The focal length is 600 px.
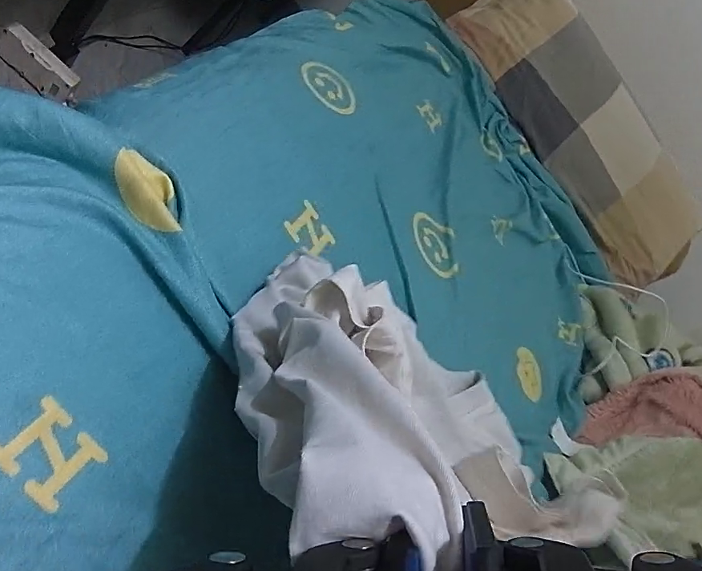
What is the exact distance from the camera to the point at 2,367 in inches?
9.72

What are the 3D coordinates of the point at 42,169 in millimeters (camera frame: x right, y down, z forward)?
(-186, -74, 322)

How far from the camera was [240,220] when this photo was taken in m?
0.417

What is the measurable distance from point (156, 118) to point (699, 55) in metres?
1.230

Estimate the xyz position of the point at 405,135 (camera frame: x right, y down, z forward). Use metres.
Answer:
(0.060, -0.176, 0.685)

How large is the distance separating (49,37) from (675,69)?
4.181 ft

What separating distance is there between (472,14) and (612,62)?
39.9 cm

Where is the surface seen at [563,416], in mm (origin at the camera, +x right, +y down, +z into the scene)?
(274, 167, 728)

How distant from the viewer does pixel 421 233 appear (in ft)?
1.996

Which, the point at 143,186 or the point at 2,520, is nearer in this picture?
the point at 2,520

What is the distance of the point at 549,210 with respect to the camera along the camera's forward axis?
965 millimetres

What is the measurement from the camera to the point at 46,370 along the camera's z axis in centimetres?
26.4

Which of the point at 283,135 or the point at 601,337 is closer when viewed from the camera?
the point at 283,135

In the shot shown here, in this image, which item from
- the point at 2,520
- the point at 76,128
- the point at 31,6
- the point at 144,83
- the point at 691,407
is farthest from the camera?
the point at 31,6

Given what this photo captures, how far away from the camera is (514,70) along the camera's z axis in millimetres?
1008

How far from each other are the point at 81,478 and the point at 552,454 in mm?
523

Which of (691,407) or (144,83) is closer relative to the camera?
(144,83)

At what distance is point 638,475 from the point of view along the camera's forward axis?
59.4 centimetres

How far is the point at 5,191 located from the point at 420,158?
0.487 meters

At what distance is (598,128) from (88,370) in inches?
41.41

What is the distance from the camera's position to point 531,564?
0.310ft

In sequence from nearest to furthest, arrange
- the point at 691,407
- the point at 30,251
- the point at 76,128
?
the point at 30,251 < the point at 76,128 < the point at 691,407

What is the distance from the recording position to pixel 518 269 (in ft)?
2.539
